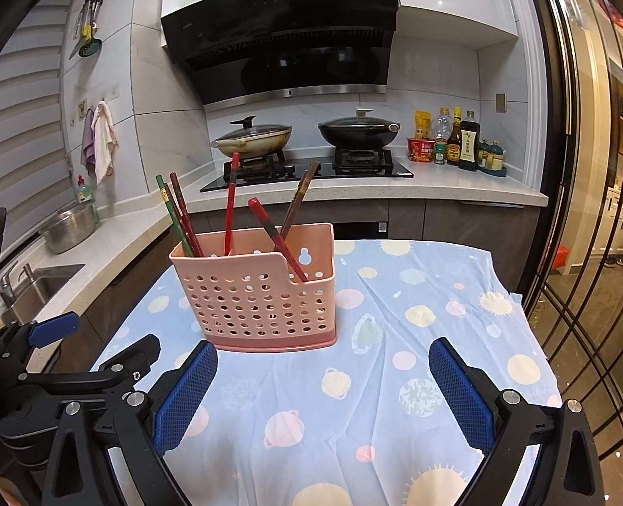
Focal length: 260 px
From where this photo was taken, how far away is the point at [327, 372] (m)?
Estimated at 0.287 m.
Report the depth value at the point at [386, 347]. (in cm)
The point at [386, 347] sits about 31.0 cm away.
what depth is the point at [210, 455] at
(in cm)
The camera is 19.5 cm from the point at [210, 455].
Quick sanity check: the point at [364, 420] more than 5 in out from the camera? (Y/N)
Y.
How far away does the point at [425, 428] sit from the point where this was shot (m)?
Maybe 0.205 m.
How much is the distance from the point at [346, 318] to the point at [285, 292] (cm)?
My estimate is 12.8 cm.
